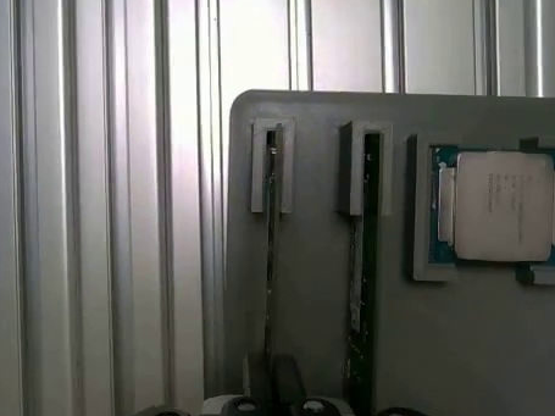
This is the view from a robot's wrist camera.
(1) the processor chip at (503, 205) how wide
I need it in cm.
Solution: Approx. 3.9 cm
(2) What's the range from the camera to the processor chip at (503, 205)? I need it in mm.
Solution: Approx. 183 mm
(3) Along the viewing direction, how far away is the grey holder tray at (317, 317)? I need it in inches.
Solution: Approx. 7.8 in
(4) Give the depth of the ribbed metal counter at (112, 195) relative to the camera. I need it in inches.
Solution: Approx. 8.3 in
